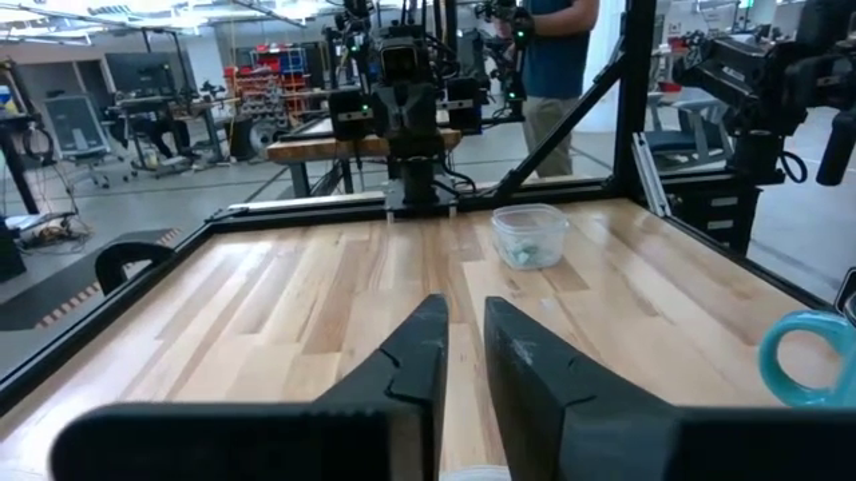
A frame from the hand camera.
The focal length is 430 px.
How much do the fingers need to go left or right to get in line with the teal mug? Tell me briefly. 225 mm to the right, roughly.
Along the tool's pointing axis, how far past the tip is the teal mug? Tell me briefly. Roughly 128 mm.
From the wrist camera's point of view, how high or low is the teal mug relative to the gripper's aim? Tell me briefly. About 77 mm down.
